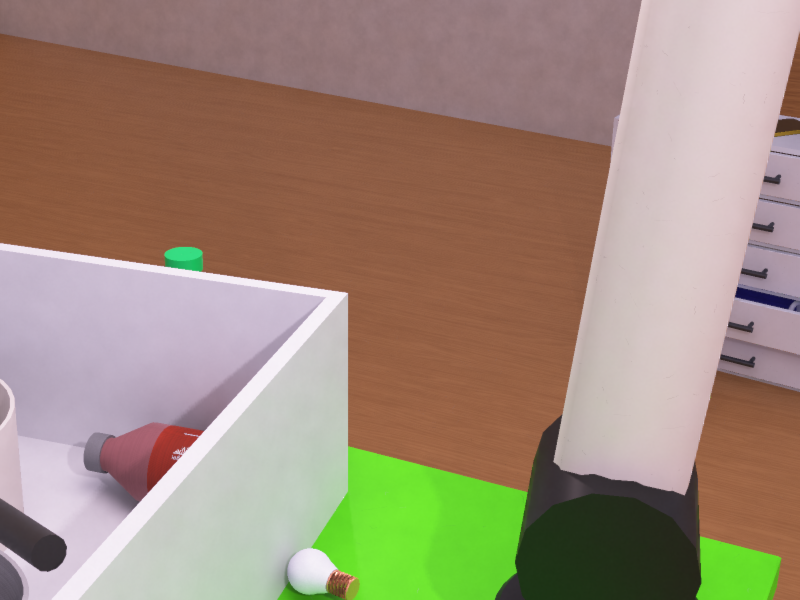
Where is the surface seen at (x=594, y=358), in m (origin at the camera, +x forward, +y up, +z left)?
(0.745, -0.033, -0.110)

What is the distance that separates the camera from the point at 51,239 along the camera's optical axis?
10.811 ft

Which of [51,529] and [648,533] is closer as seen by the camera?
[648,533]

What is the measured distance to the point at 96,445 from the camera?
100.6cm

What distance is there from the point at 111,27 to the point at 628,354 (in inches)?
179.63

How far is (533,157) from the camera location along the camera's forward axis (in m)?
3.96

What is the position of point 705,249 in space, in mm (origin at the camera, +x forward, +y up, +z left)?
(696, 27, -161)

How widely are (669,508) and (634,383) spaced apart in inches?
3.04

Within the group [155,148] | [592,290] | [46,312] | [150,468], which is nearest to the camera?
[592,290]

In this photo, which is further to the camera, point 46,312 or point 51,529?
point 46,312

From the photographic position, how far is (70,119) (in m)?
4.24

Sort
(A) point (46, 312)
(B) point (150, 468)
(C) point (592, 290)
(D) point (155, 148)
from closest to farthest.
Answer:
1. (C) point (592, 290)
2. (B) point (150, 468)
3. (A) point (46, 312)
4. (D) point (155, 148)

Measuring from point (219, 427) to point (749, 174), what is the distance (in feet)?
1.10

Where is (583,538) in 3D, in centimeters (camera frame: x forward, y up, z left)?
(75.8, -13.7, -10.5)

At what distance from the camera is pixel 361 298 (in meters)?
3.00

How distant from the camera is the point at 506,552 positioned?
96.5 cm

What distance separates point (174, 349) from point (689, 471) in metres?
0.43

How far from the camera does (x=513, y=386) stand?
2619 mm

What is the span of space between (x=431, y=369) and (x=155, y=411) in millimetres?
1653

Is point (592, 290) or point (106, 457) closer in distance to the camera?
point (592, 290)

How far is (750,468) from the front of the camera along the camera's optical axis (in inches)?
92.47

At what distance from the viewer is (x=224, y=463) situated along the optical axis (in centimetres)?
78.5

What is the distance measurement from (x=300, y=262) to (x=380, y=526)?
2218mm
